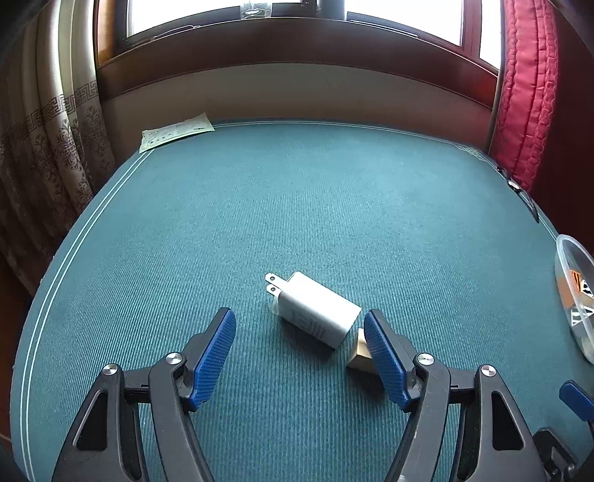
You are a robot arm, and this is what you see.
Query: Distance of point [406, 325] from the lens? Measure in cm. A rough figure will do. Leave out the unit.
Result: 14
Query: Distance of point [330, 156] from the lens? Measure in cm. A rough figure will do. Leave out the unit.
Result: 30
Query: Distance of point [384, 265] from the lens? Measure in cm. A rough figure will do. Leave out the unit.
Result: 18
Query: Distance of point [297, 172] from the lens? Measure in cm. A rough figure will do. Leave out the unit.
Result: 27
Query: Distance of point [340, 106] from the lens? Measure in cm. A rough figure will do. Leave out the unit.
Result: 45
